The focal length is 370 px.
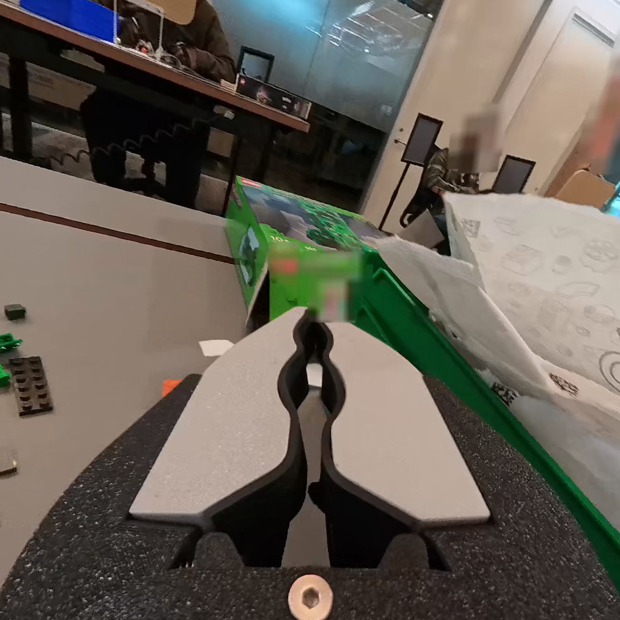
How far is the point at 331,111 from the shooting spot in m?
3.71

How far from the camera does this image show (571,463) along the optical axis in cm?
11.7

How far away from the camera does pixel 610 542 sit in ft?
0.32

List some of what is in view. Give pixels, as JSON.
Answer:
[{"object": "green bin", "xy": [494, 417]}, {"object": "green cardboard box", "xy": [293, 245]}]

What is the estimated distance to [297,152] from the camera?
384.0cm

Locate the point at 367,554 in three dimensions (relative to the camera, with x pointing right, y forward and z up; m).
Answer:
(0.029, 0.174, -0.123)

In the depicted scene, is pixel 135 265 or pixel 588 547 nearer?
pixel 588 547

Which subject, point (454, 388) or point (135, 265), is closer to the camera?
point (454, 388)

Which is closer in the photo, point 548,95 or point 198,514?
point 198,514

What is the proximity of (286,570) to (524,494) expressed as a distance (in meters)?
0.04

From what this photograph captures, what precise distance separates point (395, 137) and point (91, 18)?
3.03 m

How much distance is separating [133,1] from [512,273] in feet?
5.49

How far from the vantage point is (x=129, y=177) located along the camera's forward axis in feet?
7.61

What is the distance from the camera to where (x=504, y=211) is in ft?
0.66

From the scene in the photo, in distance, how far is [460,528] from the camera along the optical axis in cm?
5.9

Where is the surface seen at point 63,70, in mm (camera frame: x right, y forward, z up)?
(-860, 1392, 822)

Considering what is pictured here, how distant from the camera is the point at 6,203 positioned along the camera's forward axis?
1.367 ft

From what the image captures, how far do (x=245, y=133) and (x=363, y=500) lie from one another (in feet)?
5.68
